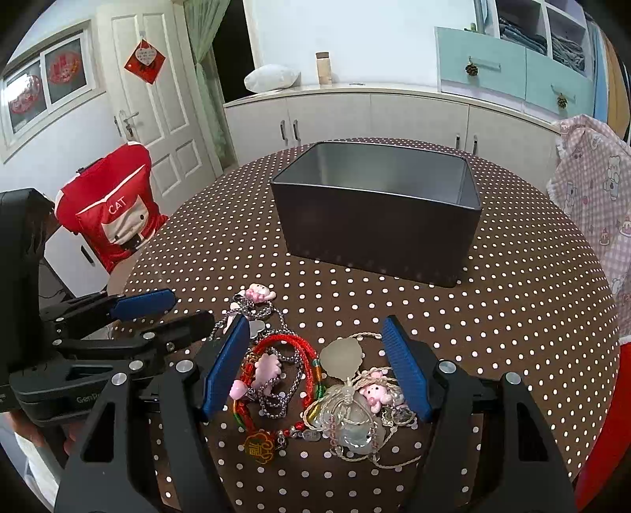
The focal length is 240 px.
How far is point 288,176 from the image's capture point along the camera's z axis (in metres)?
0.184

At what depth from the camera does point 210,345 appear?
8.7 centimetres

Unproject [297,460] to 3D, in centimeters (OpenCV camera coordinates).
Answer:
(-0.9, 10.4, 9.3)

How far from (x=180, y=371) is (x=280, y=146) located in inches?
46.07

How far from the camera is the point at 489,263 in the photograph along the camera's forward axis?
167mm

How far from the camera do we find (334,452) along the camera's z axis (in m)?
0.093

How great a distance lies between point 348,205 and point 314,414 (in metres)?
0.122

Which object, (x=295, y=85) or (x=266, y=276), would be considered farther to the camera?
(x=295, y=85)

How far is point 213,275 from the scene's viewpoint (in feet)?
0.651

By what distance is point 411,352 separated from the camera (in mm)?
83

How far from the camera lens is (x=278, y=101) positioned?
91.4cm

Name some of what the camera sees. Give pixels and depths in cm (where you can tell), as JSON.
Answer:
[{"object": "pale stone pendant", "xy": [341, 356], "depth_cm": 12.8}, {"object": "red cover", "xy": [114, 213], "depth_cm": 65.3}, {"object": "open dark grey box", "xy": [374, 213], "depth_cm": 14.5}, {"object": "silver chain", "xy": [275, 397]}, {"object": "red cord bracelet", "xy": [284, 348]}, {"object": "pink patterned cloth", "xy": [591, 181]}]

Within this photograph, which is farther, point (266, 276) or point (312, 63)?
point (312, 63)

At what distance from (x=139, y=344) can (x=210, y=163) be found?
234.1 centimetres

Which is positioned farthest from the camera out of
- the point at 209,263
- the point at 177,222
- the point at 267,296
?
the point at 177,222

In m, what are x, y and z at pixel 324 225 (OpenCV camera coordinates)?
(0.007, -0.022, 0.170)

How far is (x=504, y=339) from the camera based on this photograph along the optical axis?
4.65 inches

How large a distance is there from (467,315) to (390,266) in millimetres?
67
